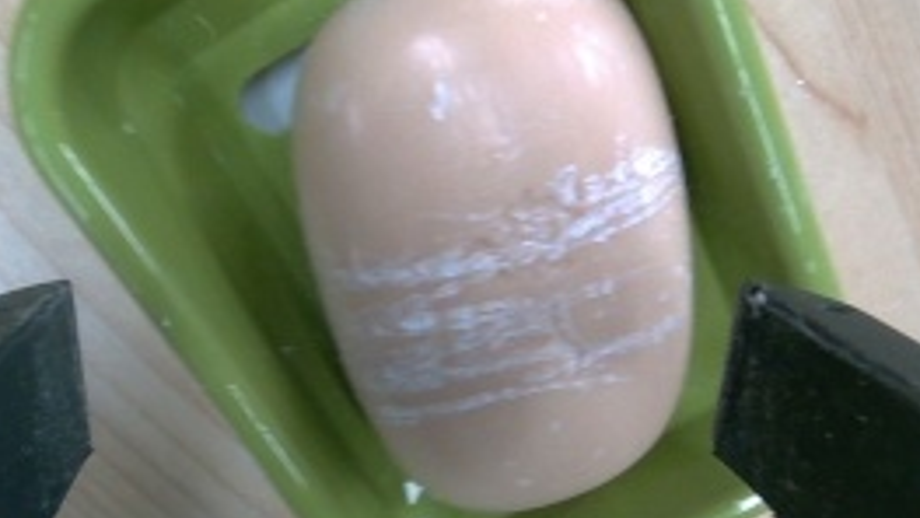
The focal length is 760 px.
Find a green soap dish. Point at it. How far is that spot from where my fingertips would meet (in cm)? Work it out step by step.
Where the fingertips would meet: at (419, 341), depth ≈ 11.2 cm
Green soap dish: at (110, 64), depth ≈ 11.6 cm
Ahead = object depth − fingertip depth = 11.6 − 11.2 = 0.4 cm
Right of the fingertips ≈ -4.7 cm
Down from the fingertips ≈ -4.2 cm
Straight-line distance = √(ahead² + right² + down²) = √(0.4² + (-4.7)² + (-4.2)²) = 6.3 cm
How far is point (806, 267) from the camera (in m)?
0.117
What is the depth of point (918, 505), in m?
0.067
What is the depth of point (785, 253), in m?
0.117
